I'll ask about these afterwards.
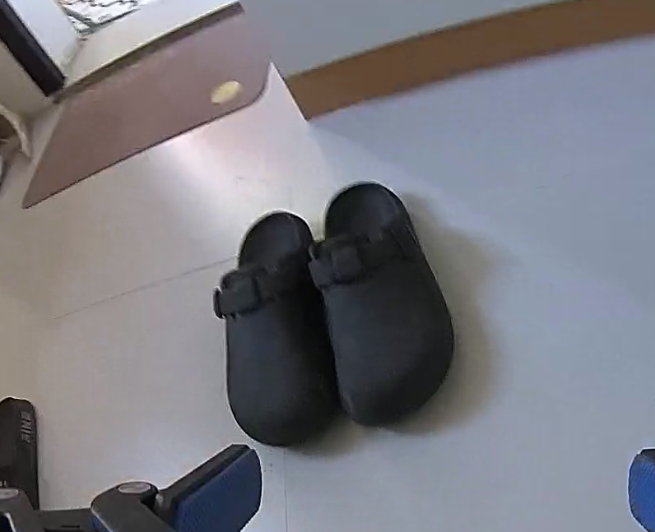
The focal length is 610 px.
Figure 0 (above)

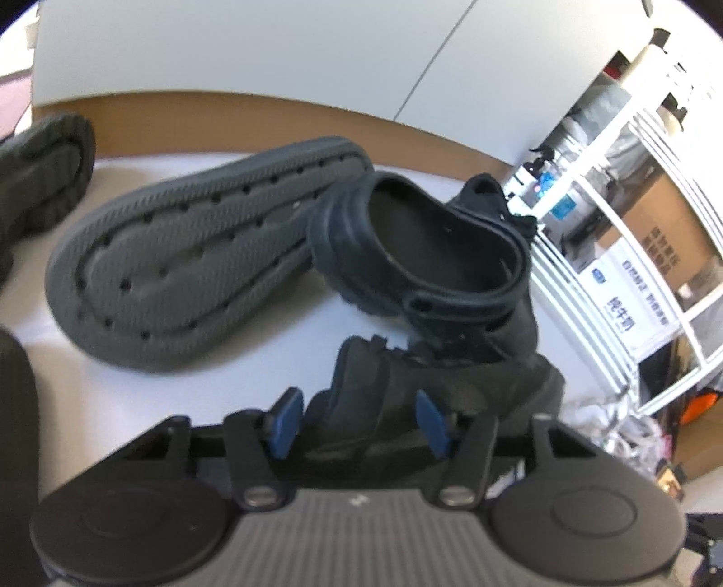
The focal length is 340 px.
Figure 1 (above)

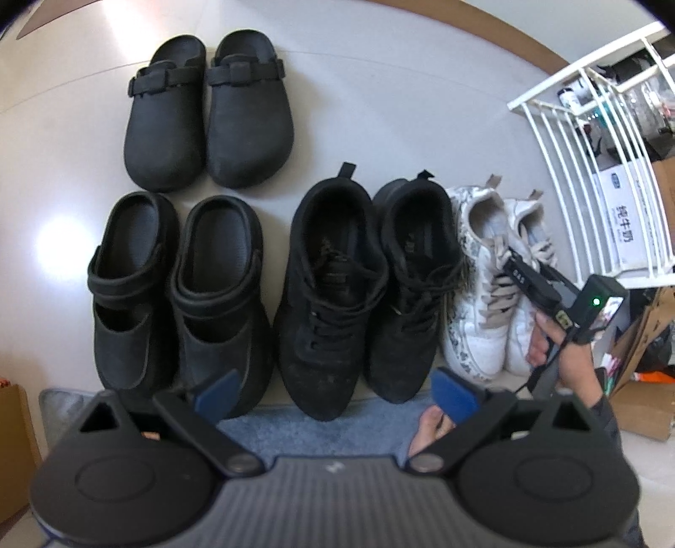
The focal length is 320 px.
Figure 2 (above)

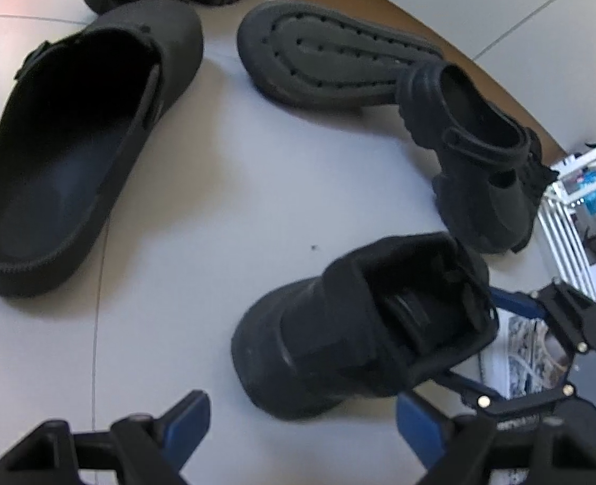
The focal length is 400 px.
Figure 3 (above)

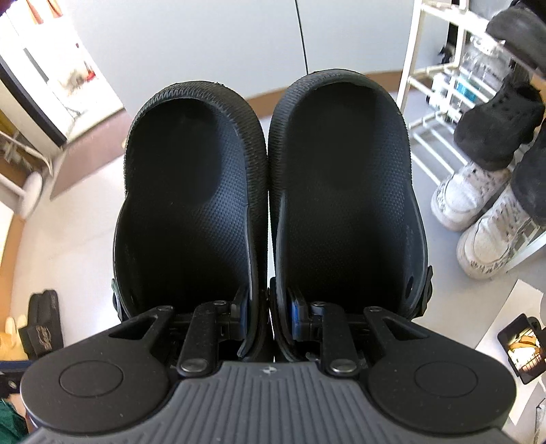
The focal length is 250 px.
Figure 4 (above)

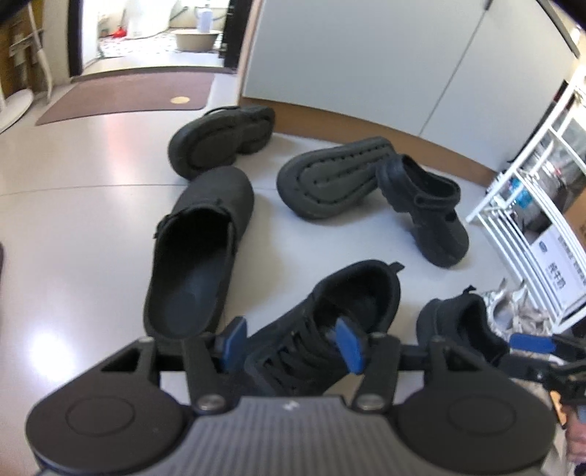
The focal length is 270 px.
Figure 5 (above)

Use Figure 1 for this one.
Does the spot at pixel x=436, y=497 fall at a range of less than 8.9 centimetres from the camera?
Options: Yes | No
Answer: Yes
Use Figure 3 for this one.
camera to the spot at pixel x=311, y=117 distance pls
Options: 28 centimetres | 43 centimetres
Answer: 43 centimetres
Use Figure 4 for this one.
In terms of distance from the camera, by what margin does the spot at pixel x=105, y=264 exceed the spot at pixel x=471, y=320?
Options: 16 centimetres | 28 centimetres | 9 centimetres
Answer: 28 centimetres
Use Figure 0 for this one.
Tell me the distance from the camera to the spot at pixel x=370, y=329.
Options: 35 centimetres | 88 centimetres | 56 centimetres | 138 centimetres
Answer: 56 centimetres
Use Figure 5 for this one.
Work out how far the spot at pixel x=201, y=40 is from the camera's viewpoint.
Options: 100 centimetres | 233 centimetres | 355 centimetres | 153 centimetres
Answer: 100 centimetres
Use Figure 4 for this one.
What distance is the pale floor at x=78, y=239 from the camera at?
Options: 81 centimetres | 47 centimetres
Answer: 81 centimetres
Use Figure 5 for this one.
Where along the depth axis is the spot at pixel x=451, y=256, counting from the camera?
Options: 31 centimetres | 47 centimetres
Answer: 47 centimetres
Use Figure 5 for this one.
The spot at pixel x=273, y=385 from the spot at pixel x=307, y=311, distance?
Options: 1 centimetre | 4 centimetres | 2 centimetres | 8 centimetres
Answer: 8 centimetres
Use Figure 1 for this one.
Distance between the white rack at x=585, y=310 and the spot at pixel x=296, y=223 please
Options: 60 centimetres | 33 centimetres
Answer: 60 centimetres
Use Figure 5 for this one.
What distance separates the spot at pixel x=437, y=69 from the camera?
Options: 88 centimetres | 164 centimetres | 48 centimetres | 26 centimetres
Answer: 48 centimetres
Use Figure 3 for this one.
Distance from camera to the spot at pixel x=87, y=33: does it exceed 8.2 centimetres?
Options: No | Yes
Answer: Yes
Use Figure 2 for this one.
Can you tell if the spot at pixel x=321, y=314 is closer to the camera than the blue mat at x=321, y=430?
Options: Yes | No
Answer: Yes
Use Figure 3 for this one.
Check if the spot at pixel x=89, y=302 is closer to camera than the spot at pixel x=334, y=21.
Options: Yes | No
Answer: Yes
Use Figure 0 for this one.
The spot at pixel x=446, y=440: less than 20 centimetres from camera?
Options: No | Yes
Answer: No
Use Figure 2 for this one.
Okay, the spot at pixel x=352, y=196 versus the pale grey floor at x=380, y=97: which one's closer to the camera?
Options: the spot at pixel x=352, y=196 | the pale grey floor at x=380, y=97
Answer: the spot at pixel x=352, y=196
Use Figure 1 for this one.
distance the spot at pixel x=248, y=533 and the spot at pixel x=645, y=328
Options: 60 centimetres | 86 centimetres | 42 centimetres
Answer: 86 centimetres
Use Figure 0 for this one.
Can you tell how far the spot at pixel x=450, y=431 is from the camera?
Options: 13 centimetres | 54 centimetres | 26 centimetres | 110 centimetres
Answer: 54 centimetres
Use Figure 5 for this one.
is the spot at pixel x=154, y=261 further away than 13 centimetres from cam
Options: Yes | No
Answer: Yes
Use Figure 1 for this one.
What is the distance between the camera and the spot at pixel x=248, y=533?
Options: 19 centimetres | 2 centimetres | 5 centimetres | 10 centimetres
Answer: 5 centimetres
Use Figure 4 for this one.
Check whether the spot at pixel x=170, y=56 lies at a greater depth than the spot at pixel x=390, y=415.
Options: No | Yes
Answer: Yes
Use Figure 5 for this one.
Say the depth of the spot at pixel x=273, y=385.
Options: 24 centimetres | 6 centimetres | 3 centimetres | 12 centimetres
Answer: 24 centimetres
